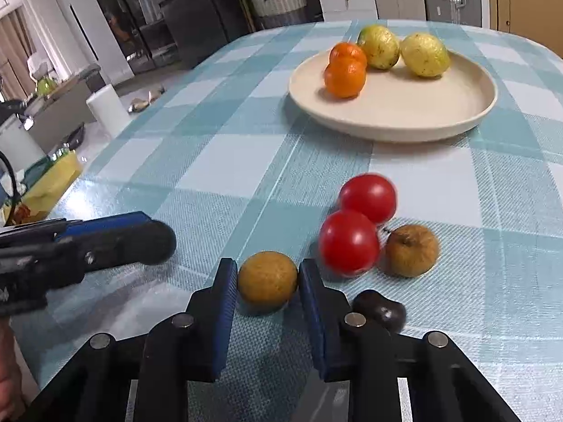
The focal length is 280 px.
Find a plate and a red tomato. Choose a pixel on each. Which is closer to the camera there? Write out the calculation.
Plate: at (398, 107), depth ≈ 21.9 cm
Red tomato: at (348, 235), depth ≈ 12.1 cm
Depths: 12.1 < 21.9
Answer: red tomato
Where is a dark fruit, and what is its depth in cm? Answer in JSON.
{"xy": [388, 313], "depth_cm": 10.0}
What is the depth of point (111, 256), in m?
0.126
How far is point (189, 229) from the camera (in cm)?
19.2
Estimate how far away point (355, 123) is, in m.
0.180
